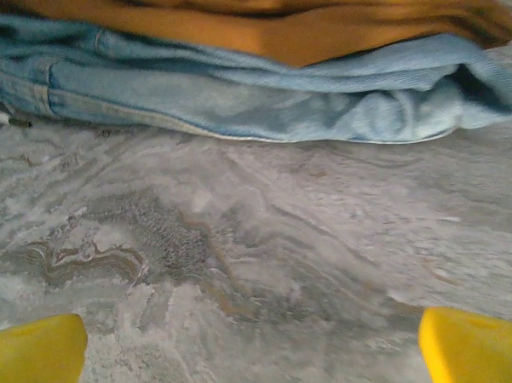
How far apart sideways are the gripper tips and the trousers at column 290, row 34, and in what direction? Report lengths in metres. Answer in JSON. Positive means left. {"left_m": -0.02}
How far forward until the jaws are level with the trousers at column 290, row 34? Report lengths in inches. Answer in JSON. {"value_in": 5}
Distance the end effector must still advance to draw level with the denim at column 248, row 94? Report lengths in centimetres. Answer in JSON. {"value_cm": 15}
